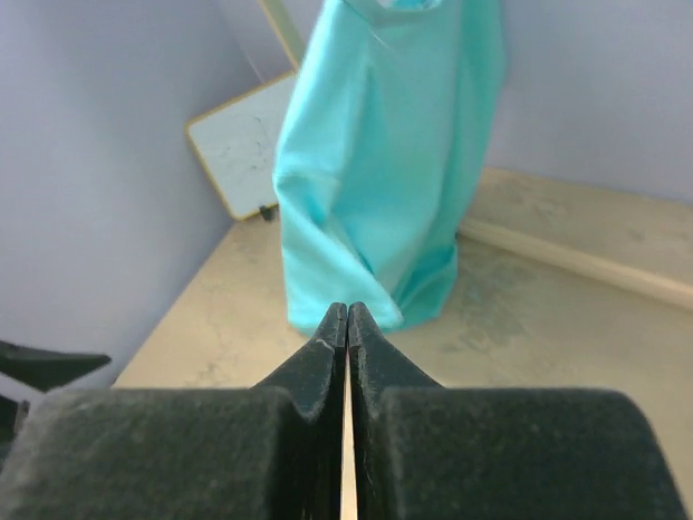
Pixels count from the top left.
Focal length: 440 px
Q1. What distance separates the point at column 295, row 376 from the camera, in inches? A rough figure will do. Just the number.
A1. 3

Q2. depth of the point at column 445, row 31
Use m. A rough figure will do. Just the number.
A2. 0.40

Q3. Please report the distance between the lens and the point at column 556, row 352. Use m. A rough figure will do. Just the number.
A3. 0.56

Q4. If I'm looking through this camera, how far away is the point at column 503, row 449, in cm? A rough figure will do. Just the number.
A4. 3

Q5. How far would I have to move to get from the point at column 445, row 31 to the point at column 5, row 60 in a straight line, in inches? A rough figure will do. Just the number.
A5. 24

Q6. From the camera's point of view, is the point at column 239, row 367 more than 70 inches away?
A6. Nope

